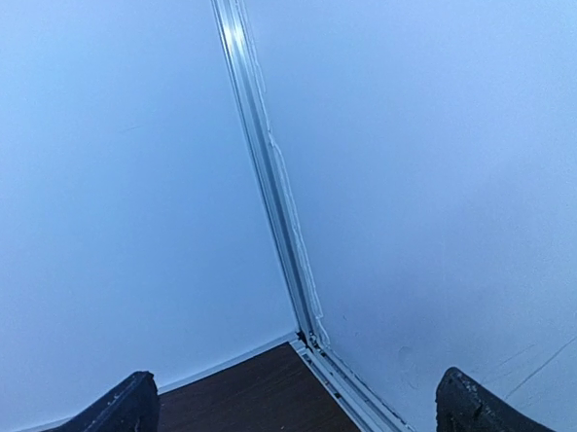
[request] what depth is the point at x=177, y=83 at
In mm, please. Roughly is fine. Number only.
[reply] 448
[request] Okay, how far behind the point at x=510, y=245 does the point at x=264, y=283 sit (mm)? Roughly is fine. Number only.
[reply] 387
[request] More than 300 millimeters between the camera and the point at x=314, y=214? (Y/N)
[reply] Y.
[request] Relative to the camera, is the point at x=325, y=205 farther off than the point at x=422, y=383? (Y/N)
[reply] Y.
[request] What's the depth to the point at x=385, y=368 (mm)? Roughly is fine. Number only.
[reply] 398
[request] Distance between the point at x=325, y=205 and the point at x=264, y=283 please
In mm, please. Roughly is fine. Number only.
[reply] 224
